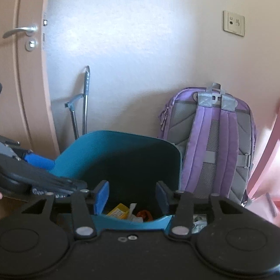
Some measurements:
Can you tell how far the handle near (24, 29) is from the camera? In m, please.
Somewhere near 0.349 metres.
What's the front-to-back distance from the surface at (52, 246) to the purple backpack near (212, 141), relative to the camera? In m, please.
About 0.412 metres.
how far away is the surface at (51, 140) from the camera in this shot
In m, please.
Maybe 0.635 metres.
